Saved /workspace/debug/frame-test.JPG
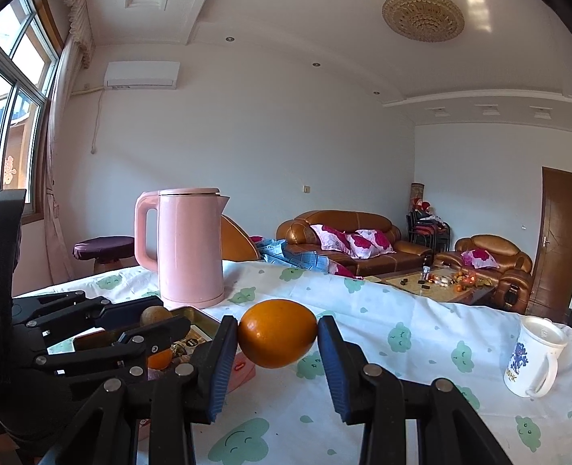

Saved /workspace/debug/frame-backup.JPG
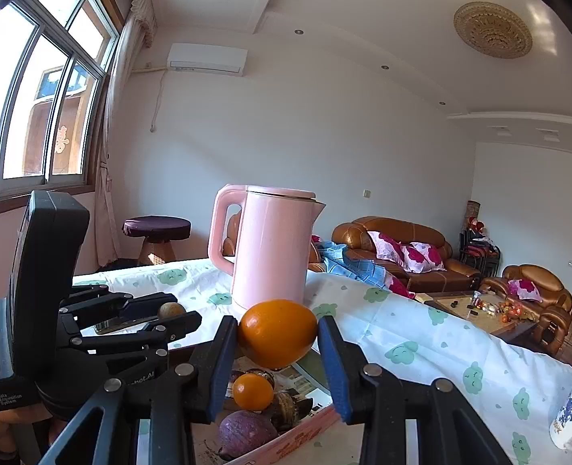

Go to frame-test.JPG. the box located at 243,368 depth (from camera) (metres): 0.25
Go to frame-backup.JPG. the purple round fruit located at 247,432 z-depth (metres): 0.14
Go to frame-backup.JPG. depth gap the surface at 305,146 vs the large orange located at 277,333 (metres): 2.49
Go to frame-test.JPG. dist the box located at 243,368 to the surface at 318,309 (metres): 0.22
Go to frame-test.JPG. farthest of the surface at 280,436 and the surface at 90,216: surface at 90,216
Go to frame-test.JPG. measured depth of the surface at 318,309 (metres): 0.44
